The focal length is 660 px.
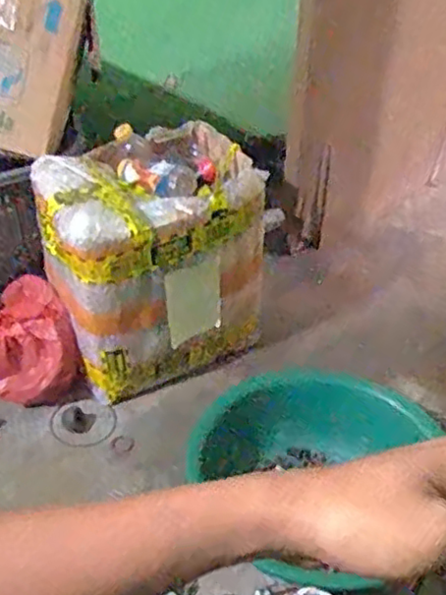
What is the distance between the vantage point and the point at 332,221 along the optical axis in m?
1.484

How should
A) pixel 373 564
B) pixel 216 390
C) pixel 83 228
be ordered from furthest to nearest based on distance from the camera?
pixel 216 390 > pixel 83 228 > pixel 373 564

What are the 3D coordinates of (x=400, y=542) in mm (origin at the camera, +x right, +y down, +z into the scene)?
(77, 108, 284)

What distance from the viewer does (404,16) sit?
136.0 cm

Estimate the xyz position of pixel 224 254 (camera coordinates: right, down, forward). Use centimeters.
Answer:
(-0.1, -6.2, 107.8)

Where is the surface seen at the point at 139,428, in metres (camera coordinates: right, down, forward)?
(-0.153, 0.239, 1.159)

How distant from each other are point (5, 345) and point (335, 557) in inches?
35.38

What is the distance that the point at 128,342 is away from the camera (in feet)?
3.430

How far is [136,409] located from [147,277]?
27.5cm

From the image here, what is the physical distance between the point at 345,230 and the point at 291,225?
0.426ft

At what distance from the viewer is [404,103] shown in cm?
148.9

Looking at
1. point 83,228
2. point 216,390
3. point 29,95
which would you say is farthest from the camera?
point 216,390

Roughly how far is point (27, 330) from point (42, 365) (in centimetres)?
6.7

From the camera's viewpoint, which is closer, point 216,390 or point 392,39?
point 216,390

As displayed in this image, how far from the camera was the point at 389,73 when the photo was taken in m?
1.414

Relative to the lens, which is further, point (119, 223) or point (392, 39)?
point (392, 39)

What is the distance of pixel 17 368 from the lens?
3.596ft

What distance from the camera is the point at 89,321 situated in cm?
101.0

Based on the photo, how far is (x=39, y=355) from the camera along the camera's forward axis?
108.9 cm

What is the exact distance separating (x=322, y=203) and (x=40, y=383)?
2.330ft

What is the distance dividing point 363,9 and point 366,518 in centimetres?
121.2

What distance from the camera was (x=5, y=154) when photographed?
1108 mm

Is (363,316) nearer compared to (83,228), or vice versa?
(83,228)
